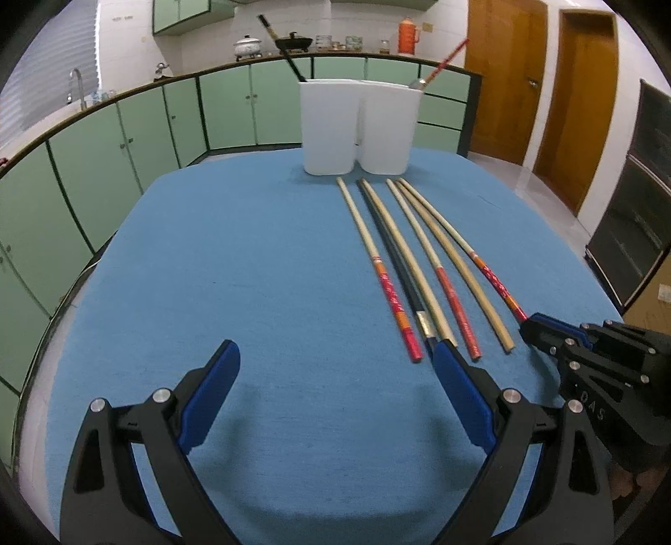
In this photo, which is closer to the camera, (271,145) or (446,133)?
(446,133)

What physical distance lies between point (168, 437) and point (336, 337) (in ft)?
0.379

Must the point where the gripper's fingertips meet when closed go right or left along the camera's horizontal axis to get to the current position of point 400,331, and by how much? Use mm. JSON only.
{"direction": "right", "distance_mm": 40}

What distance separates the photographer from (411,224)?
0.783ft

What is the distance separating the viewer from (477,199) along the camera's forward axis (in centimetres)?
29.0

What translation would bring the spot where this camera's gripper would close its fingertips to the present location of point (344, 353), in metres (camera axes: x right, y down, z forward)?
(0.005, 0.011, 0.015)

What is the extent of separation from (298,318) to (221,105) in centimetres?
212.1

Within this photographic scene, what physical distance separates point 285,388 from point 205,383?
0.200 feet

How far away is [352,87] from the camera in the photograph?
0.743 ft

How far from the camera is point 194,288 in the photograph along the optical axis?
17.9cm

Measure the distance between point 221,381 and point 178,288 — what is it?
12.5 cm

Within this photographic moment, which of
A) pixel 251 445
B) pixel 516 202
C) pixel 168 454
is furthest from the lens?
pixel 516 202

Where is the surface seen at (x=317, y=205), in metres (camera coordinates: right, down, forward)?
(-0.020, -0.072, 0.261)

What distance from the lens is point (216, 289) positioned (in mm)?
179

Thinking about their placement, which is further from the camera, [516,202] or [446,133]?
[446,133]

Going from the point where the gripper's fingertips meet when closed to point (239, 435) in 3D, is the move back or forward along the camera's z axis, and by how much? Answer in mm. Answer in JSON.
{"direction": "back", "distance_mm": 22}

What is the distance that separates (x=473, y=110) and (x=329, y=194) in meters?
1.853

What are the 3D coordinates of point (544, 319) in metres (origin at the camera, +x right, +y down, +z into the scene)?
(0.147, 0.032, 0.137)

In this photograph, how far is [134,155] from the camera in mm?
1017

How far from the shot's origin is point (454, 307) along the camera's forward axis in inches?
6.50

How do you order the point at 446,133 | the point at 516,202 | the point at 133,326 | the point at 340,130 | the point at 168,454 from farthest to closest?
the point at 446,133
the point at 516,202
the point at 340,130
the point at 133,326
the point at 168,454

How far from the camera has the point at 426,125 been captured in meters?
1.554

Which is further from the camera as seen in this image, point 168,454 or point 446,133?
point 446,133

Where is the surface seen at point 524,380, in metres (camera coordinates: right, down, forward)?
(0.122, 0.069, 0.125)

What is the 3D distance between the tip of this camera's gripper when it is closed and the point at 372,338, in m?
0.031

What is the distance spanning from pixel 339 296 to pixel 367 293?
20mm

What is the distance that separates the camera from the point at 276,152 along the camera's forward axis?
381 millimetres
